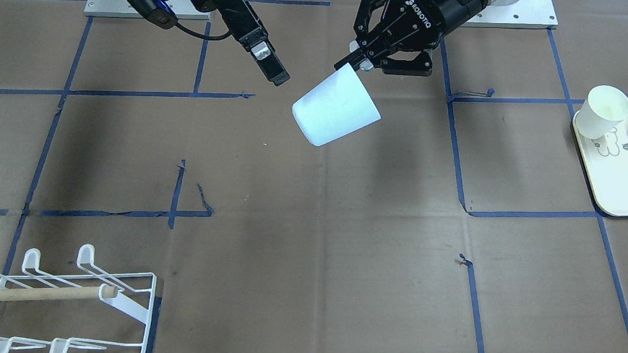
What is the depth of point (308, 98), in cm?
57.1
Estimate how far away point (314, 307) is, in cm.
77.4
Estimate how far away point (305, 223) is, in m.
0.840
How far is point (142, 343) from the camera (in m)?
0.735
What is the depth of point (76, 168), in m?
0.871
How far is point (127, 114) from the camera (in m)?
0.935
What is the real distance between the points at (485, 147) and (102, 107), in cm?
71.7
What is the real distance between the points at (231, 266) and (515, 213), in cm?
48.4
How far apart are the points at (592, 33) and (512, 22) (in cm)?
17.6
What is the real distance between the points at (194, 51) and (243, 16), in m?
0.539
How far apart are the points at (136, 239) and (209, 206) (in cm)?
12.5
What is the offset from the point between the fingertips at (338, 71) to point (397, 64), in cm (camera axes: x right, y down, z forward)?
6.9, -0.6, -2.0
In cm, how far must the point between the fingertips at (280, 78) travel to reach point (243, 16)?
9.9
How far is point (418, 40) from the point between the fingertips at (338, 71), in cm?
9.9
